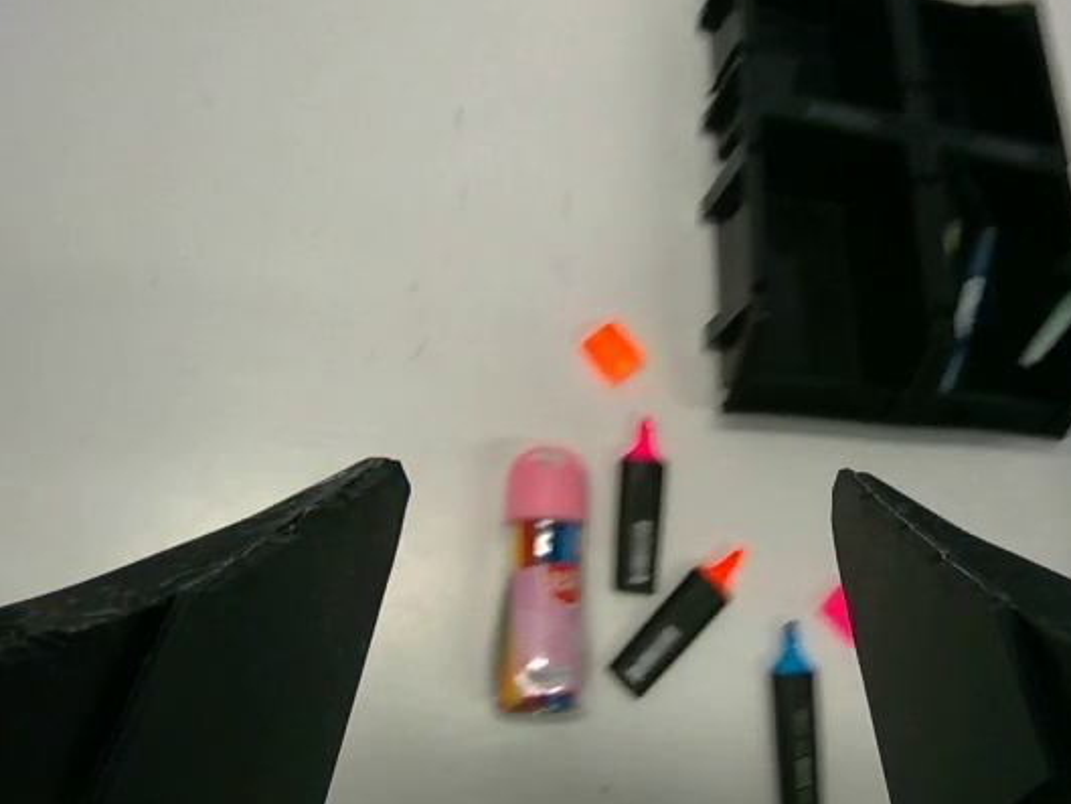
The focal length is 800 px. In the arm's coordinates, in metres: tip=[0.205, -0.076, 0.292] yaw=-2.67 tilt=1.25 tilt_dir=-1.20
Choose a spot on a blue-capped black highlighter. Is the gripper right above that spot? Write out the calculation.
Blue-capped black highlighter: at (792, 673)
Spot straight below the gripper: (475, 611)
Gap right in the picture ~ 0.171 m
Gap up in the picture ~ -0.028 m
Picture right, in the arm's axes = (cos(yaw), sin(yaw)) = (cos(-2.67), sin(-2.67)) = (-0.891, -0.454)
Picture up, in the arm's axes = (-sin(yaw), cos(yaw)) = (0.454, -0.891)
Move = gap right * picture right + gap up * picture up = 0.171 * (-0.891, -0.454) + (-0.028) * (0.454, -0.891) = (-0.165, -0.053) m
Goal = tip + move = (0.205, -0.076) + (-0.165, -0.053) = (0.040, -0.129) m
Distance to move = sqrt((-0.165)**2 + (-0.053)**2) = 0.173 m
Lined up (within 0.02 m)? 0.173 >= 0.02, so no
